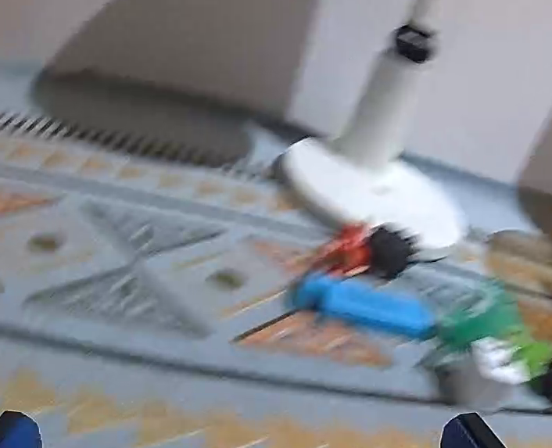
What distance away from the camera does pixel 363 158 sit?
0.397 m

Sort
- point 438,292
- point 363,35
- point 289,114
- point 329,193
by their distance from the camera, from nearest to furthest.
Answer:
1. point 438,292
2. point 329,193
3. point 363,35
4. point 289,114

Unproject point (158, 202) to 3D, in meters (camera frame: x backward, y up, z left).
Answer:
(-0.294, 0.014, 0.073)

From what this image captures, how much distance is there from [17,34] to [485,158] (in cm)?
49.1

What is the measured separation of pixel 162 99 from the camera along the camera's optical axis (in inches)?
16.76

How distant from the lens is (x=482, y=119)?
0.464m

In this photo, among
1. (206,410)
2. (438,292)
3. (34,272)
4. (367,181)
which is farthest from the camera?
(367,181)

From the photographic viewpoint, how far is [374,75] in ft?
1.220

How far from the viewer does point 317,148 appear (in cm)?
40.3

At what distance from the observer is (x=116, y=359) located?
18.7 cm

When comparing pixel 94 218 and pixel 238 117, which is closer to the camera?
pixel 94 218

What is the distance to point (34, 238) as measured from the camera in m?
0.231

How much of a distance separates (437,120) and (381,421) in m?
0.344

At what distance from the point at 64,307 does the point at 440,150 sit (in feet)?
1.332

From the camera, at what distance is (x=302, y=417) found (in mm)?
193

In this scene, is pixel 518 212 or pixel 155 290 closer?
pixel 155 290

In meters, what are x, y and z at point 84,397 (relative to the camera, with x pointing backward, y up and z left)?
(-0.166, -0.066, 0.074)

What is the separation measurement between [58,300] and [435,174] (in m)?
0.399

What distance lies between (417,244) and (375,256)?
1.95 inches

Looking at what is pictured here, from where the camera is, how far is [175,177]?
0.327 metres

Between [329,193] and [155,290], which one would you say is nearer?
[155,290]

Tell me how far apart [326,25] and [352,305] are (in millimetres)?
275

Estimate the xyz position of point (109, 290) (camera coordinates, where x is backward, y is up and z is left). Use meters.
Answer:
(-0.219, -0.031, 0.080)
